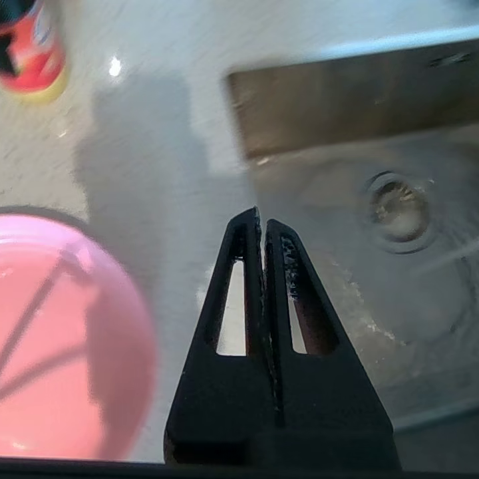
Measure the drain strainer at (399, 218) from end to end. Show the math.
Physical size ≈ 11.7 cm
Edge pixels: (391, 172), (405, 253)
Size in the image = √((405 - 391)² + (253 - 172)²) = 82 px
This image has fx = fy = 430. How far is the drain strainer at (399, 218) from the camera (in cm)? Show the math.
Distance from the camera = focal length × physical size / size in the image = 430 × 11.7 / 82 = 61.4 cm
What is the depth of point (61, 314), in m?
0.312
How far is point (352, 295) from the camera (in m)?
0.571
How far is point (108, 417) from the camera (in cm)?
30.3
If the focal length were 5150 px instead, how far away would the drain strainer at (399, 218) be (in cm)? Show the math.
Distance from the camera = focal length × physical size / size in the image = 5150 × 11.7 / 82 = 734.8 cm
